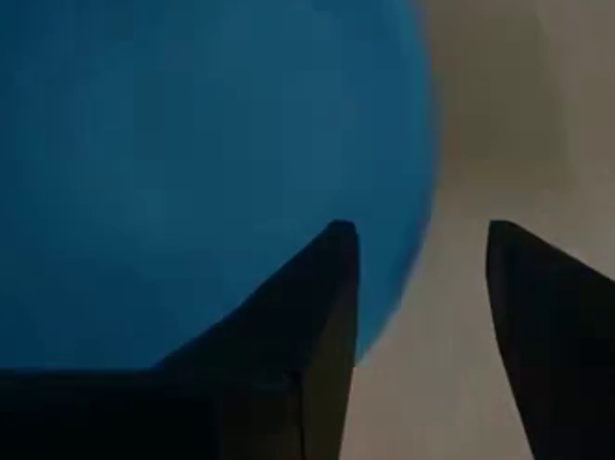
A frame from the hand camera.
[INFO] forward gap from fingertips along the gripper's pointing direction to the blue bowl near x=117, y=65 (centimetres): 8
[INFO] Wrist camera up/down from the gripper axis toward the blue bowl near x=117, y=65: up
[INFO] lateral gap from the gripper to the blue bowl near x=117, y=65 (centimetres; use signs: + is left): 9
